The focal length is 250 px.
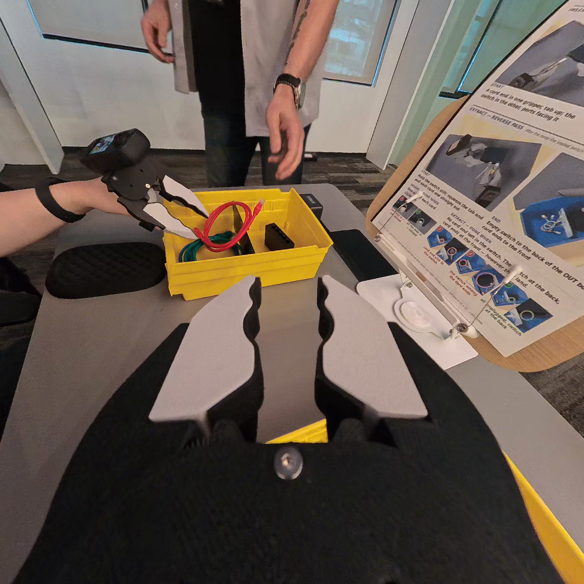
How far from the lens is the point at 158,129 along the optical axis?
2.35m

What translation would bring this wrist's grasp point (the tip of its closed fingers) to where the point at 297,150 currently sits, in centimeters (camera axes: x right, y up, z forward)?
(1.2, 30.3, 39.0)

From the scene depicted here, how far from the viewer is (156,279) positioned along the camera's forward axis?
0.46m

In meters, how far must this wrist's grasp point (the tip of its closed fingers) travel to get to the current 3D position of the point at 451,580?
0.12

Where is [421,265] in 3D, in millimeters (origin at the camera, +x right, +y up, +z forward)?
(197, 41, 373)

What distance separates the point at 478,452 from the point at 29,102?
2939 mm

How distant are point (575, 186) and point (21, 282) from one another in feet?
4.49

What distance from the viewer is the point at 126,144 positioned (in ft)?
0.97

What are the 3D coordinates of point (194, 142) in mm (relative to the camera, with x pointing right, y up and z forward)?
(-1005, 1546, 2533)

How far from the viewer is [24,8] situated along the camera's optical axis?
1.62 meters

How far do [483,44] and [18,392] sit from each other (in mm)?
4982

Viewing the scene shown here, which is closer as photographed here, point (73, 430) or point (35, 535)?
point (35, 535)

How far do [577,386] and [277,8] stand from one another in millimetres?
2115

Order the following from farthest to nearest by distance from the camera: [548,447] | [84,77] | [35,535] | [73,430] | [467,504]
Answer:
[84,77] > [548,447] > [73,430] > [35,535] > [467,504]

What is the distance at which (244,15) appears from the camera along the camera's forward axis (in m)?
0.58

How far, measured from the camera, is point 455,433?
5.9cm

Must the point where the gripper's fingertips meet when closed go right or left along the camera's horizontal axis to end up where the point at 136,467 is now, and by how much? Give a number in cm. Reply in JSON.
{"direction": "left", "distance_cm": 3.2}

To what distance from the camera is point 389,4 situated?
7.859 feet

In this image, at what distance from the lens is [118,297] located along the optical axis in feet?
1.42

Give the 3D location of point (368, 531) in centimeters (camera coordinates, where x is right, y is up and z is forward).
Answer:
(1.3, -4.1, 4.2)

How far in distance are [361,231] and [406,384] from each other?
677 mm

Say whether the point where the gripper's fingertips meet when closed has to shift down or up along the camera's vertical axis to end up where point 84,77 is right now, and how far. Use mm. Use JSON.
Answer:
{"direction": "up", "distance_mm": 1688}

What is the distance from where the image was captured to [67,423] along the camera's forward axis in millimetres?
301

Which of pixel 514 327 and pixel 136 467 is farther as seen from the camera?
pixel 514 327

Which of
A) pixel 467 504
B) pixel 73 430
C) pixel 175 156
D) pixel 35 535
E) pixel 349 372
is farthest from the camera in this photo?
pixel 175 156

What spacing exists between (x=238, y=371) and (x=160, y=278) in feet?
1.51
